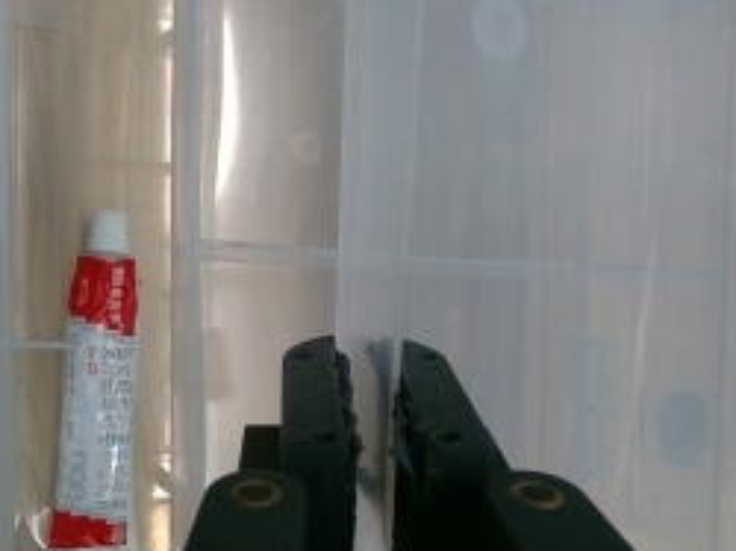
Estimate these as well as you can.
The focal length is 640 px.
Query: Suppose the red-and-white tube and a cup placed at the exact middle of the image trade positions. Which way does the red-and-white tube travel, left or right?
Result: Right
Query: To hold on to the red-and-white tube for as long as possible while panning, which way should the camera go, right or left?
Result: Left
